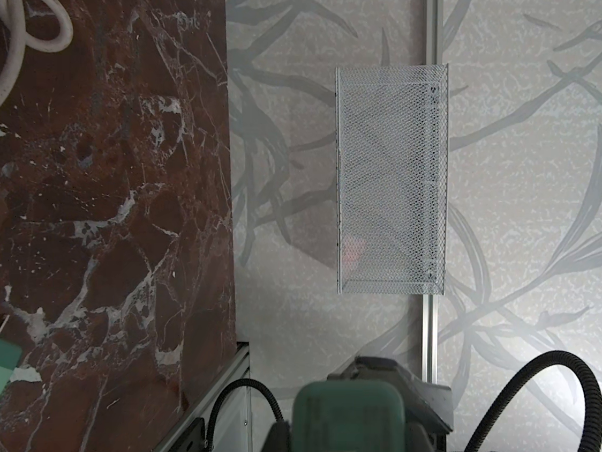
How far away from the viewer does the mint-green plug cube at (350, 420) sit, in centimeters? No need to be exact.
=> It's about 8 cm away.
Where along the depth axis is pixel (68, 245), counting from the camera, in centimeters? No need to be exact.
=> I'd say 33 cm.
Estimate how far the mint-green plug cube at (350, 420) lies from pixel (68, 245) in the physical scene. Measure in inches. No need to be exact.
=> Roughly 13 in.
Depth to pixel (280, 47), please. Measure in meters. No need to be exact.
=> The camera is 0.70 m from pixel (280, 47).
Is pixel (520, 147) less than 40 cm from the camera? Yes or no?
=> No.
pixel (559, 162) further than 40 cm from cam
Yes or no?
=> Yes.
